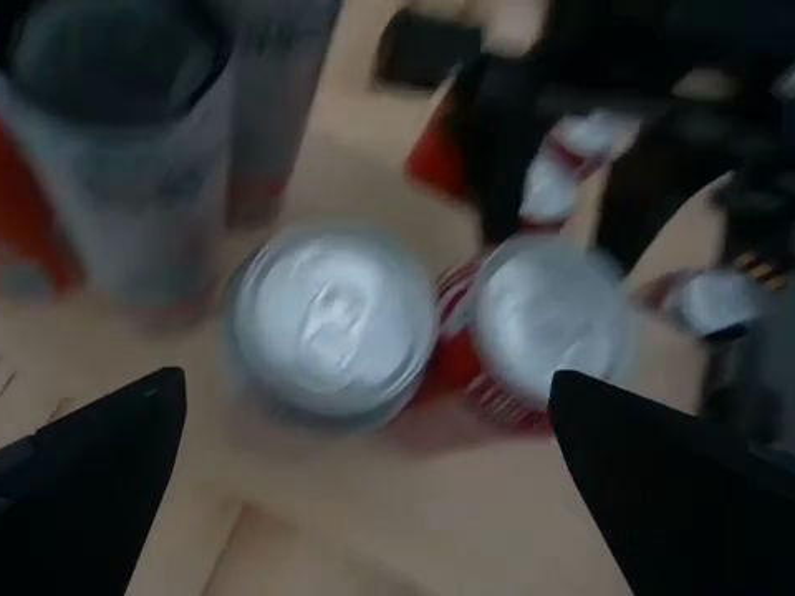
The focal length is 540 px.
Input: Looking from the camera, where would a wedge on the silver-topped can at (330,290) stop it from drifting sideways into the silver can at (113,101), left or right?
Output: left
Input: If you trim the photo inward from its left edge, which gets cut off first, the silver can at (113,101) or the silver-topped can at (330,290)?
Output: the silver can
